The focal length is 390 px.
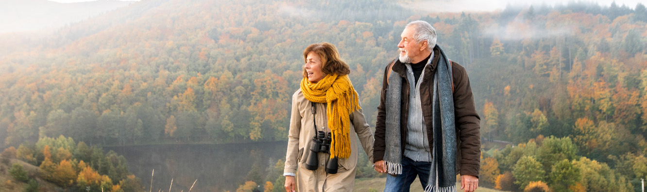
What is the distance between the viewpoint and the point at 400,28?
19.5 metres

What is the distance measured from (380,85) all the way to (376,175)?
4600mm

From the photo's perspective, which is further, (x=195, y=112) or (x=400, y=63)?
(x=195, y=112)

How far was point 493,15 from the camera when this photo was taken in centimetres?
1888

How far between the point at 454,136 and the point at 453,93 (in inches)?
9.7

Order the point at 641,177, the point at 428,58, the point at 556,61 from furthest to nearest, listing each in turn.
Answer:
the point at 556,61 > the point at 641,177 > the point at 428,58

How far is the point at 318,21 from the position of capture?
20.0m

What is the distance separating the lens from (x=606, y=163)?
15.4 m

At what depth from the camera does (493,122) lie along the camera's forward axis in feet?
54.4

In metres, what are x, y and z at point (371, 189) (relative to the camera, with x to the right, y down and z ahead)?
(1.59, 3.12, 12.98)

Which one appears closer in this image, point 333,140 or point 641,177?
point 333,140

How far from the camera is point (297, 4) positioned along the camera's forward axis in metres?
20.4

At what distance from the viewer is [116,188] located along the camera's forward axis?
13789mm

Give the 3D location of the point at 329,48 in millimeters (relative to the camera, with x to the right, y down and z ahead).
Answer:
(38, -322, 2668)

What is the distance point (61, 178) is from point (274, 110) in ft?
26.4

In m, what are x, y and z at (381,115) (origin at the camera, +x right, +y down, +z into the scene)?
(0.39, 0.13, 2.62)

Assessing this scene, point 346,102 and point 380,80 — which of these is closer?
point 346,102

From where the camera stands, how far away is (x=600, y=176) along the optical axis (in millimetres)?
14844

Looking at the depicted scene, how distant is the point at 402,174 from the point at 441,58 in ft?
2.48

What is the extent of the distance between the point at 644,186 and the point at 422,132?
17575 mm

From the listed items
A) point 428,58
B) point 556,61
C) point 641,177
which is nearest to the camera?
point 428,58

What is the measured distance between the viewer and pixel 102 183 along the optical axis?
1370 centimetres

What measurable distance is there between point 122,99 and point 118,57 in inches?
86.4
